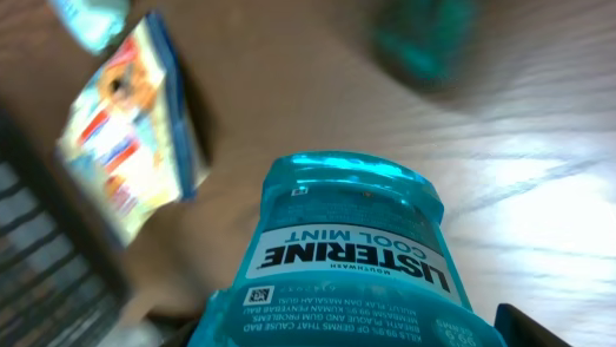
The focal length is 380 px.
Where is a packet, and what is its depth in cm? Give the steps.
Location: (134, 162)
Endpoints: (97, 70), (189, 199)
Span in pixels = √((189 - 97)² + (199 - 70)²) = 158 px
Real span ≈ 12.6 cm
Depth = focal length × real span / span in pixels = 380 × 12.6 / 158 = 30.3 cm
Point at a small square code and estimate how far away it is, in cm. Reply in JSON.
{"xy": [259, 294], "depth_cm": 7.7}
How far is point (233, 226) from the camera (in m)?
0.375
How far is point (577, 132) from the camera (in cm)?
18.8
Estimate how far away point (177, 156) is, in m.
0.286
